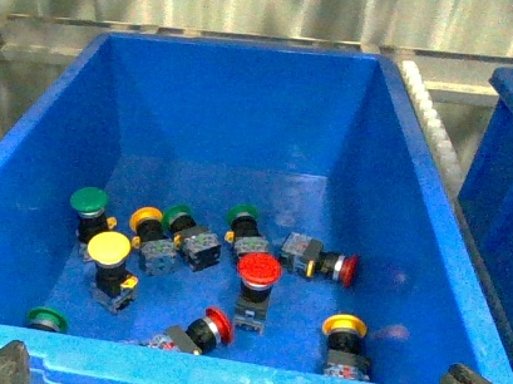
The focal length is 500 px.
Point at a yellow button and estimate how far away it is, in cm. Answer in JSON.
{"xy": [108, 247], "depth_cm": 46.3}
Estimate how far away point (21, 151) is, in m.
0.41
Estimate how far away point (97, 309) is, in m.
0.50
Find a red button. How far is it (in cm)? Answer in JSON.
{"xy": [259, 271], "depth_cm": 45.3}
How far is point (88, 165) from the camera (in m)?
0.58
